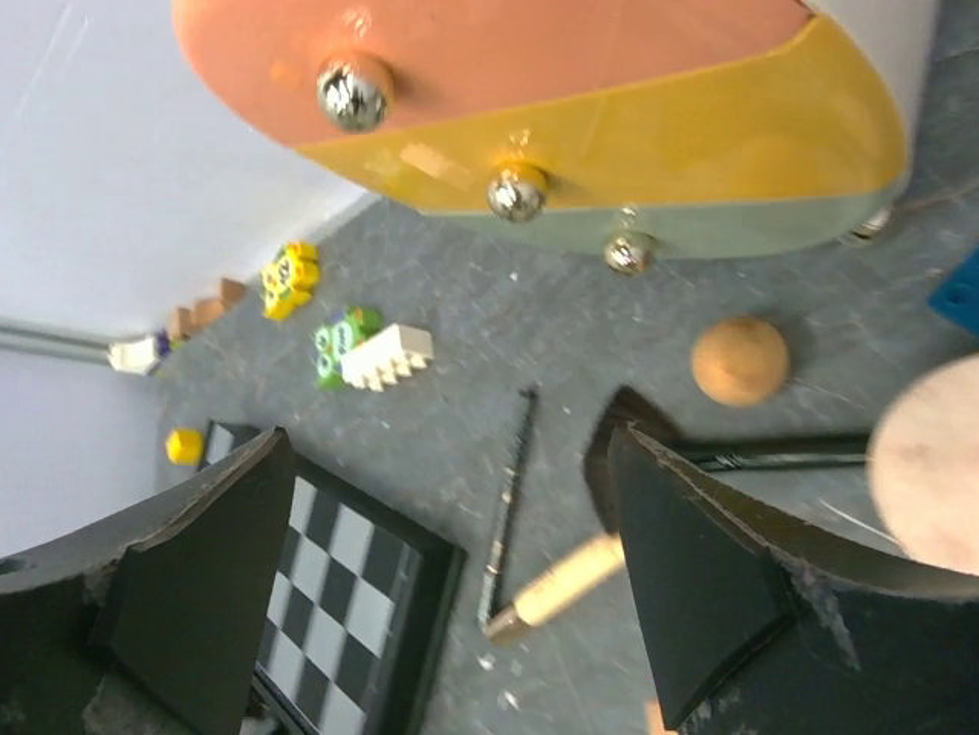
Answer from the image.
### How far should I advance the hand so its fingertips are level with the small metal knob near (x=516, y=190)?
113 millimeters.

### For this frame, decide whether the end effector is aligned with the small metal knob near (x=516, y=190) to within 40 millimeters.
Yes.

